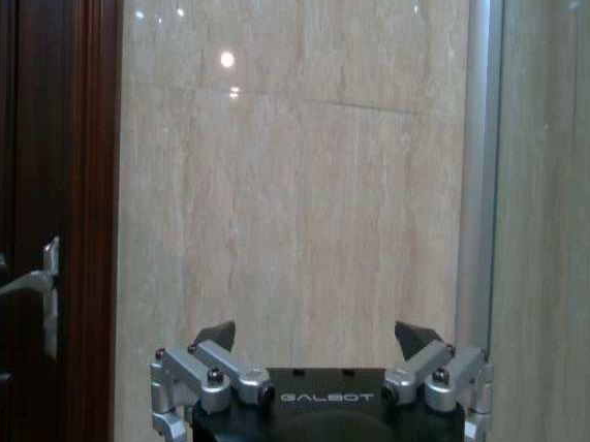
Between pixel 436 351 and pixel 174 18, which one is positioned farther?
pixel 174 18

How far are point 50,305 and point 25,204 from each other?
0.124 meters

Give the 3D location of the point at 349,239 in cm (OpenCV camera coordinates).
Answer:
(8.2, 2.0, 49.9)

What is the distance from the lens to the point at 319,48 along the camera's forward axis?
1.588ft

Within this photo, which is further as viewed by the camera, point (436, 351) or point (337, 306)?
point (337, 306)

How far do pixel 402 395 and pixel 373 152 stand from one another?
0.406 m

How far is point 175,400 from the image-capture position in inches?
5.71

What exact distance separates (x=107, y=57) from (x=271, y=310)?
0.332 m

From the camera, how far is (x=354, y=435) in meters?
0.110

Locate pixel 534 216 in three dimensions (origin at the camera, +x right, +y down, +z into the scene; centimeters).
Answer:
(39.5, -0.6, 54.0)

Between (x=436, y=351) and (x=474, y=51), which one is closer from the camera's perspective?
(x=436, y=351)

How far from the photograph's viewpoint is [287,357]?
1.612 ft

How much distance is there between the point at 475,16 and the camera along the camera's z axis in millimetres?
512

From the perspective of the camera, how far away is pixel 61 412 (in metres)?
0.444

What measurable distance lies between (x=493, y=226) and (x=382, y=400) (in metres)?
0.449

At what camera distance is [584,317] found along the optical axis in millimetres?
549

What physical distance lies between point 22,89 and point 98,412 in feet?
1.274

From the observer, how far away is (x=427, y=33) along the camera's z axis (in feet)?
1.665

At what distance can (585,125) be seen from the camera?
53.7 cm

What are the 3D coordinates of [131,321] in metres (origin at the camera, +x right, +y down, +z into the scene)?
(-0.224, 0.104, 0.458)

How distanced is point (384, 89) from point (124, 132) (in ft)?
1.227
